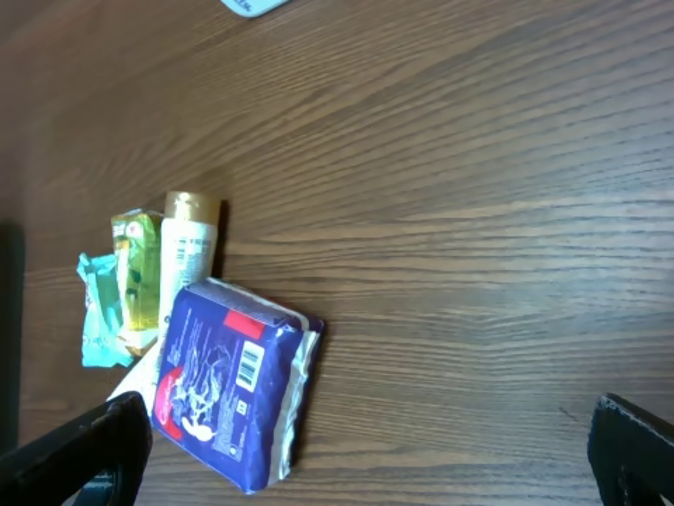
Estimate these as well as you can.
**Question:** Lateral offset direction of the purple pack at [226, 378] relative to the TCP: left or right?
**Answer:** left

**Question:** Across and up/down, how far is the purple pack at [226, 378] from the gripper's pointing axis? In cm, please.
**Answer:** left by 10.3; down by 15.2

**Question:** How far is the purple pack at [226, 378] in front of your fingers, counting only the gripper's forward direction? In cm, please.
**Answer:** 19.1

